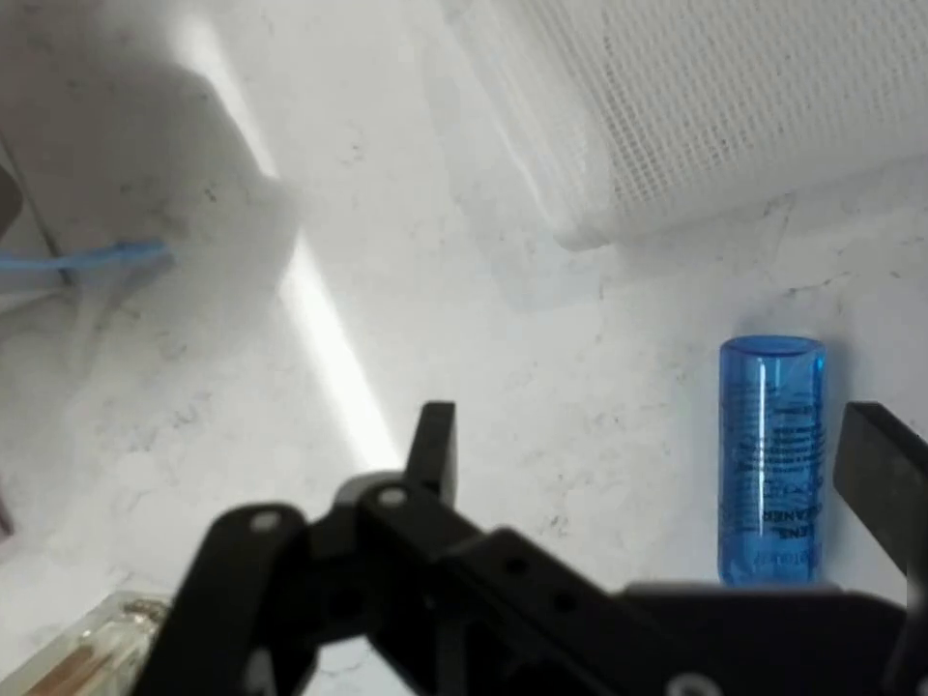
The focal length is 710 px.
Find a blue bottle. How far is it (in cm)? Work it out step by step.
Pixel: (770, 363)
Opposite edges: (720, 460), (822, 461)
Span in pixels = √((822 − 720)² + (461 − 460)²) = 102 px
Actual span ≈ 3.0 cm
Depth = focal length × actual span ÷ span in pixels = 710 × 3.0 ÷ 102 = 20.9 cm
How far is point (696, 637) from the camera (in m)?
0.08
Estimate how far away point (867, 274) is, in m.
0.23
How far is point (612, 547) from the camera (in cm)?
25.3
